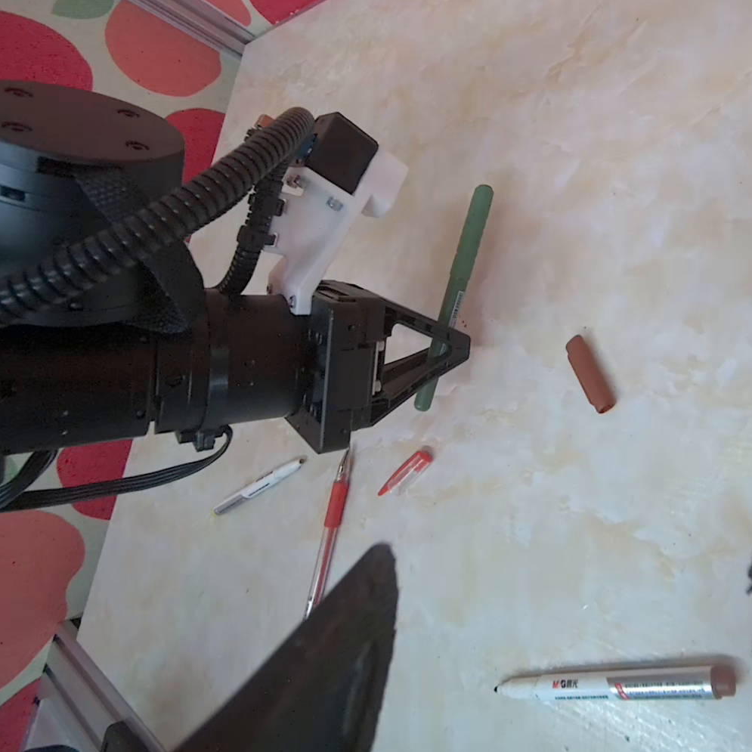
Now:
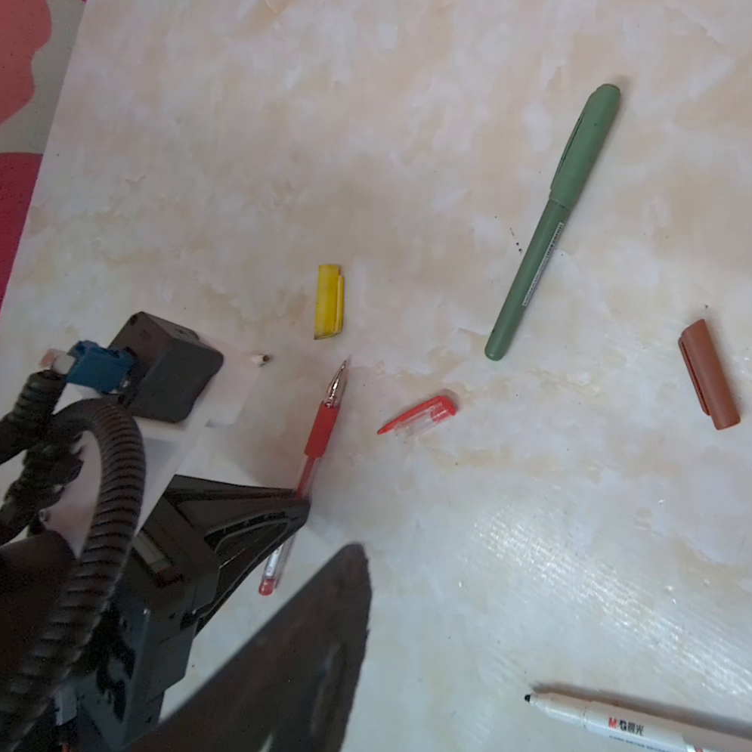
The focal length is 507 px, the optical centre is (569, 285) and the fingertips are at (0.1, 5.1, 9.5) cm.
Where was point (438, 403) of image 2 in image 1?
[419, 457]
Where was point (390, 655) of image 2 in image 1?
[397, 687]
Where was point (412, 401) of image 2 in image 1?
[402, 461]
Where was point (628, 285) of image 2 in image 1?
[535, 328]
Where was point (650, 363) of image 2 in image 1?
[555, 381]
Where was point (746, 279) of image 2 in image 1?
[606, 300]
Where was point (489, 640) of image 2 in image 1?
[467, 649]
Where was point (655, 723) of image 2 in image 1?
[588, 676]
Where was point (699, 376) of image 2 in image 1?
[583, 379]
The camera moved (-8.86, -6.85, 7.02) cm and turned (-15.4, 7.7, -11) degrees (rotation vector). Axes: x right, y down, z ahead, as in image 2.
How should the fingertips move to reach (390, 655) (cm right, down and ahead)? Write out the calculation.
Match in image 1: (397, 687)
Lens distortion: small
With the camera's turn undone = (397, 687) rotated by (15.4, -7.7, 11) degrees = (293, 477)
Disparity in y = 477 - 655 = -178 px
Pixels from centre = 477 - 285 = 192 px
Depth = (focal length * move down - pixels from centre * move ahead) / disparity = (507 * (-6.85) - 192 * 7.02) / (-178) = (-3472.95 - 1347.84) / (-178) = -4820.79 / (-178) = 27.1 cm
Right of the camera: about -9.6 cm
Down from the camera: about 18.5 cm
Offset = (right, down, depth) - fingertips = (-9.6, 18.5, 27.1) - (0.1, 5.1, 9.5) = (-9.7, 13.4, 17.6) cm
Between the fingers? no
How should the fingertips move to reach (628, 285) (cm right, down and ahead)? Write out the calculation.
Match in image 1: (535, 328)
Lens distortion: small
With the camera's turn undone = (535, 328) rotated by (15.4, -7.7, 11) degrees = (470, 176)
Disparity in x = 470 - 628 = -158 px
Pixels from centre = 470 - 569 = -99 px
Depth = (focal length * move right - pixels from centre * move ahead) / disparity = (507 * (-8.86) - (-99) * 7.02) / (-158) = (-4492.02 - (-694.98)) / (-158) = -3797.04 / (-158) = 24.0 cm
Right of the camera = (x - centre x) * depth / focal length = (628 - 569) * 24.0 / 507 = 2.8 cm
Down from the camera = (y - centre y) * depth / focal length = (285 - 285) * 24.0 / 507 = 0.0 cm
Offset = (right, down, depth) - fingertips = (2.8, 0.0, 24.0) - (0.1, 5.1, 9.5) = (2.7, -5.1, 14.5) cm
Between the fingers? no
